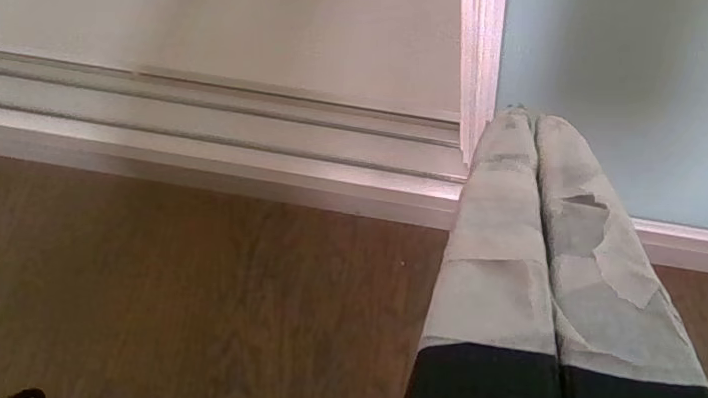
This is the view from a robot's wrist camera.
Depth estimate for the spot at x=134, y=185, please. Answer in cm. 76.2 centimetres.
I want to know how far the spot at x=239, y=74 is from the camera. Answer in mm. 717 millimetres.
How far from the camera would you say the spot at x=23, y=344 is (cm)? 71.3 centimetres.
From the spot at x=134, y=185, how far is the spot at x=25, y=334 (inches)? 7.1 inches.
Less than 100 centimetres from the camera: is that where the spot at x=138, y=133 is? Yes.
